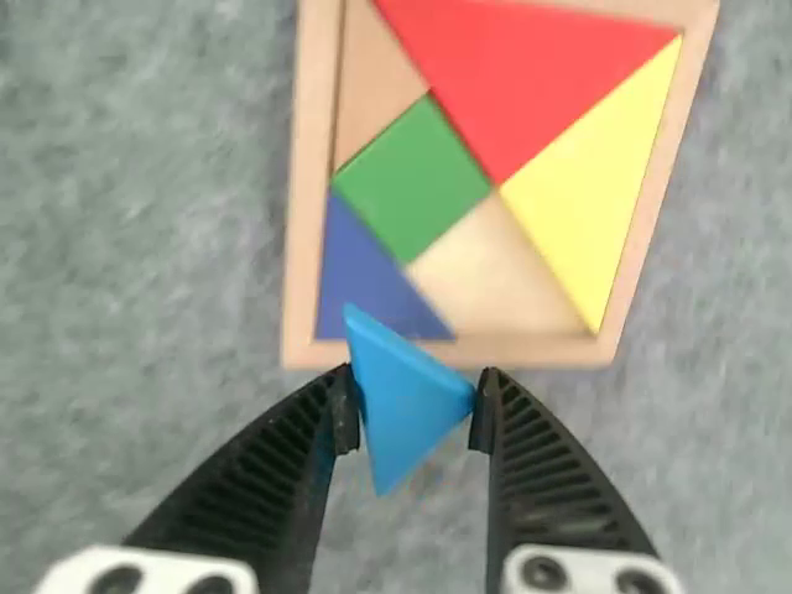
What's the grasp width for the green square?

3.9 cm

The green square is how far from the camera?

17.4 cm

